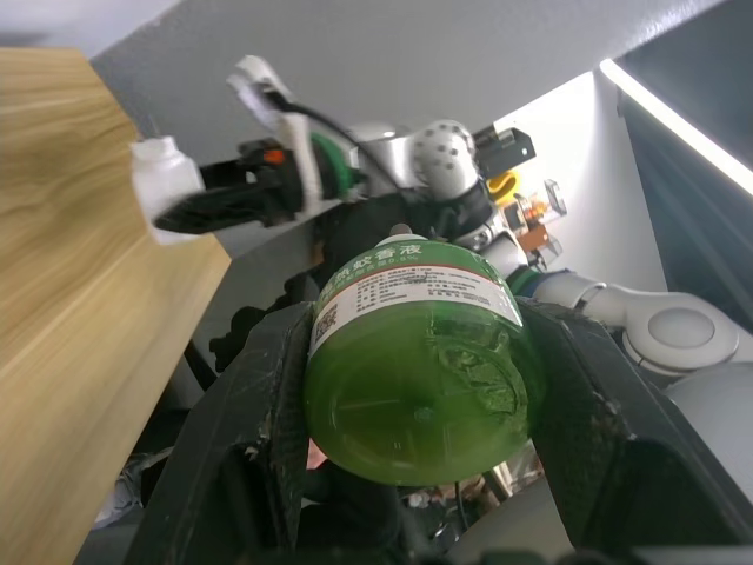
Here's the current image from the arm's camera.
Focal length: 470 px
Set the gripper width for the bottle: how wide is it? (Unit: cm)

3.9

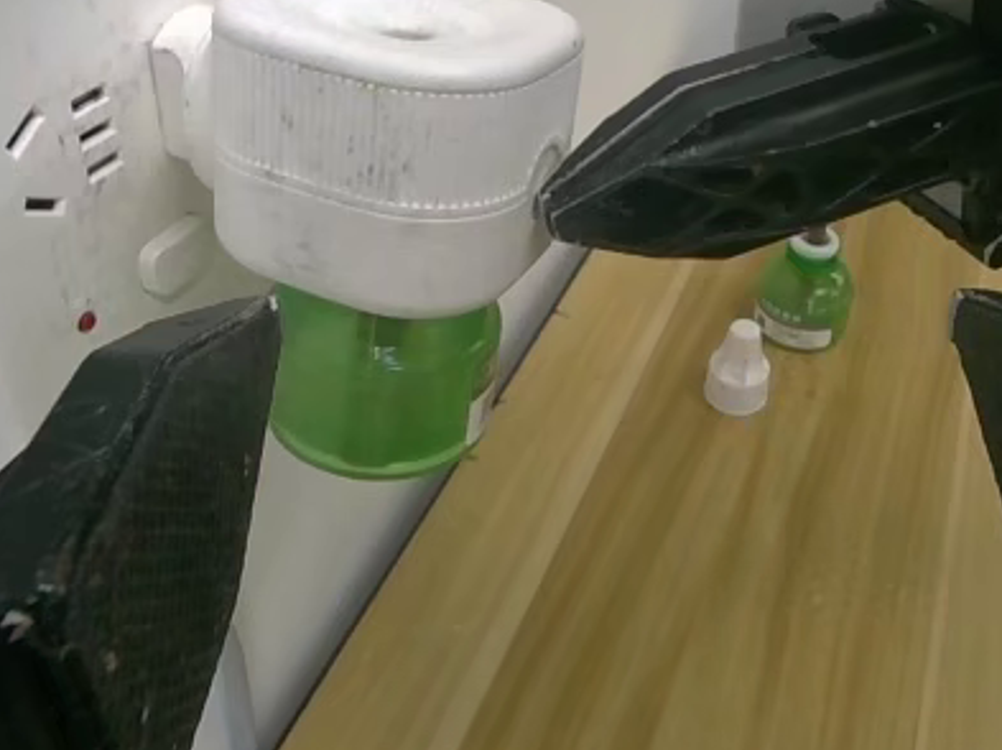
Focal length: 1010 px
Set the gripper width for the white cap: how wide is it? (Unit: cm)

2.8

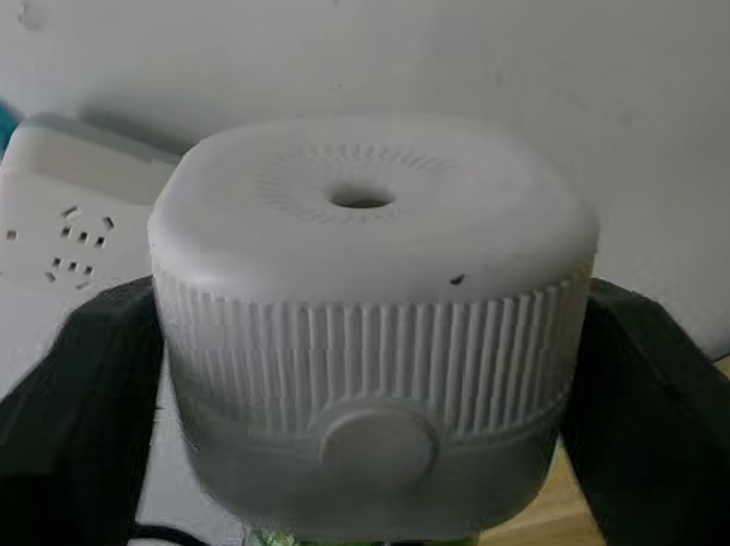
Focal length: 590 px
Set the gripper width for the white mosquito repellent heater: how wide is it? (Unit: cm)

5.1

